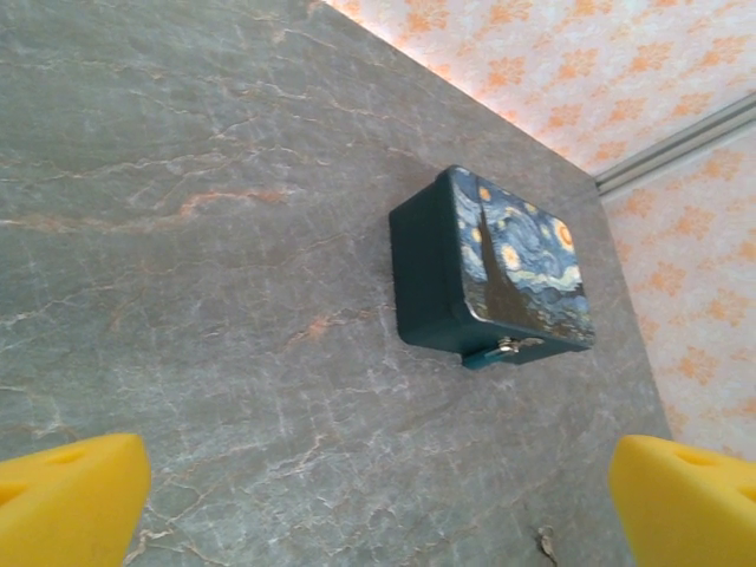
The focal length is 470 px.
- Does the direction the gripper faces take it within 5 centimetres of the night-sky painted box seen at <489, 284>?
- No.
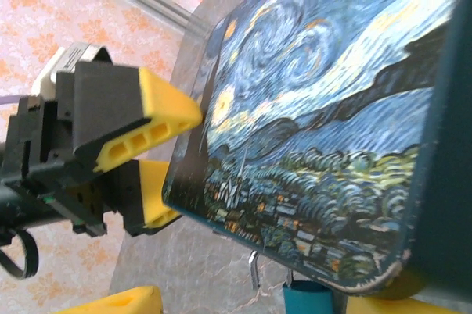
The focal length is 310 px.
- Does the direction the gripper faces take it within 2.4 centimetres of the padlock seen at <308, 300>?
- No.
